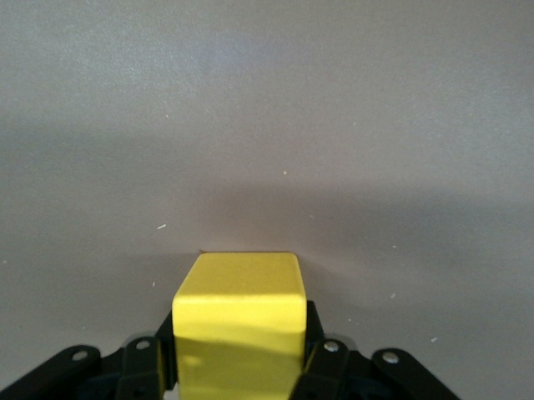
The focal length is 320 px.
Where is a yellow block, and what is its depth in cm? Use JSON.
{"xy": [239, 302], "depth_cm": 12.1}
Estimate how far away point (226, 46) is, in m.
0.146
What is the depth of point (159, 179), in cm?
15.8
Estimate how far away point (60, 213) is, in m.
0.162
